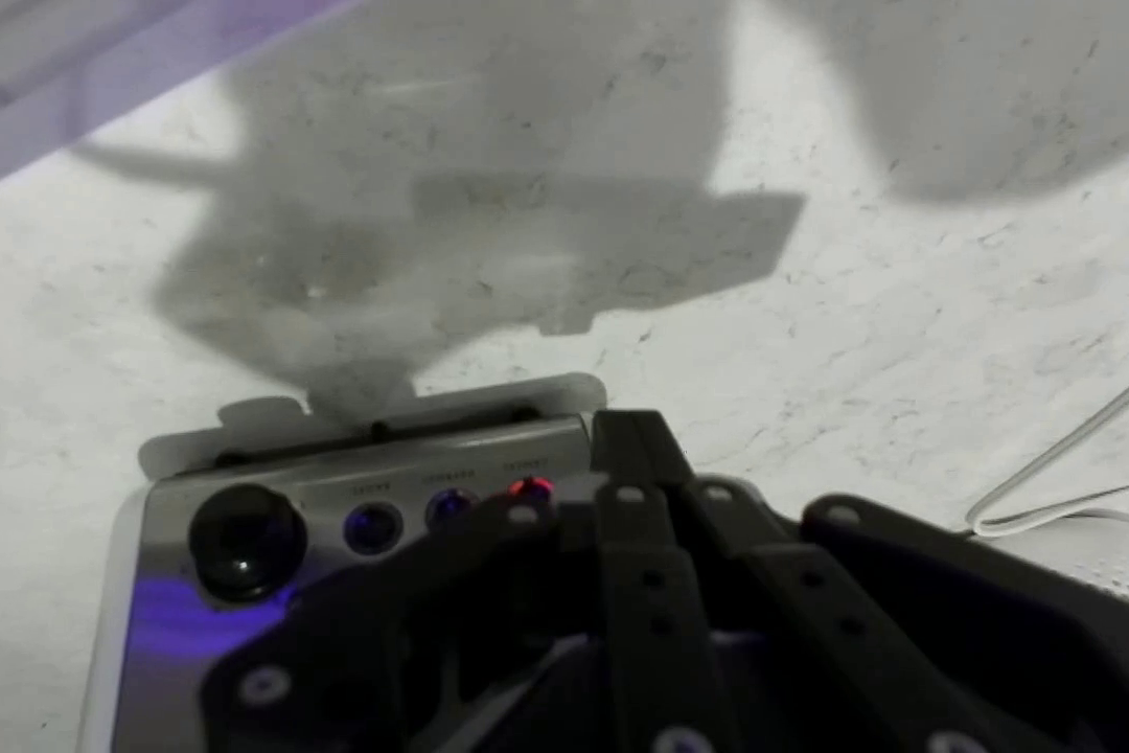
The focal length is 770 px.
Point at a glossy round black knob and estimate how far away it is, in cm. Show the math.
Location: (246, 545)
Endpoints: (221, 491), (273, 594)
Apparent size = √((273 − 221)² + (594 − 491)²) = 115 px
Physical size ≈ 3.0 cm
Depth = focal length × physical size / apparent size = 770 × 3.0 / 115 = 20.1 cm
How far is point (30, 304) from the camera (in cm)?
19.3
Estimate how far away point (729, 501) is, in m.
0.125
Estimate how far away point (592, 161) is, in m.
0.190
